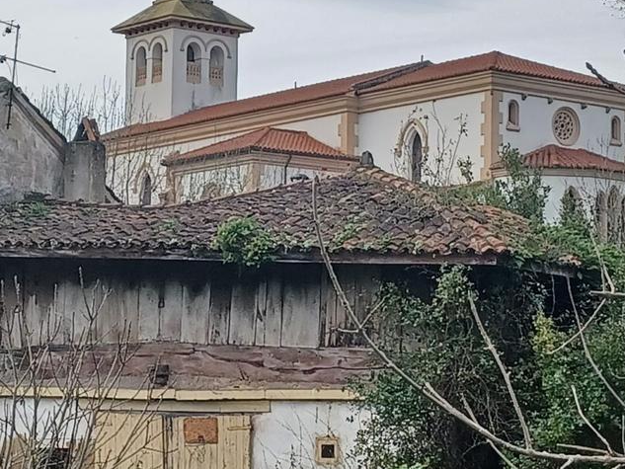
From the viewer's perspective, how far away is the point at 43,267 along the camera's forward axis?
62.9ft

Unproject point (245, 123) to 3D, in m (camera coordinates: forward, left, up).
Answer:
(57.06, 2.56, 4.21)

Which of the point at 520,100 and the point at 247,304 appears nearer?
the point at 247,304

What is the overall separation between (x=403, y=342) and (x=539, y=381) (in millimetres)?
1715

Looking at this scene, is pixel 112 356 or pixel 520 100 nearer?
pixel 112 356

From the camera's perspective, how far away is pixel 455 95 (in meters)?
49.3

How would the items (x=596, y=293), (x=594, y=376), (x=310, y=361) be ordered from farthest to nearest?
1. (x=310, y=361)
2. (x=594, y=376)
3. (x=596, y=293)

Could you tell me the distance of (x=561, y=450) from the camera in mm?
14676

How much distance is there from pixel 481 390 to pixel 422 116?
113 feet

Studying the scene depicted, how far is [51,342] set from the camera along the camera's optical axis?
62.2 feet

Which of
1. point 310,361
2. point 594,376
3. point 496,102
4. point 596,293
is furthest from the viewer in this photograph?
point 496,102

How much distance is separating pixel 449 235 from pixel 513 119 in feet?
104

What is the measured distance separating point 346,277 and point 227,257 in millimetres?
1457

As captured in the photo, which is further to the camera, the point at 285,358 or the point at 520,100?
the point at 520,100

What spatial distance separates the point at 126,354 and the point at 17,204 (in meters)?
4.18

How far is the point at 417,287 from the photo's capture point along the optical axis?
705 inches

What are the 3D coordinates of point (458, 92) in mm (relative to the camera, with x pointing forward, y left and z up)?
(49219, -4737, 4621)

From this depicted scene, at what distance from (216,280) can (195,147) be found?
132 feet

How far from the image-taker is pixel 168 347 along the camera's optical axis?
60.8ft

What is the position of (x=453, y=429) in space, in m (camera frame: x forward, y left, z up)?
(16.83, -1.57, -2.18)

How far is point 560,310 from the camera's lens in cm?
1862

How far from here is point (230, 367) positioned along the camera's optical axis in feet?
60.0

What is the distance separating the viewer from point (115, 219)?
19.8 meters
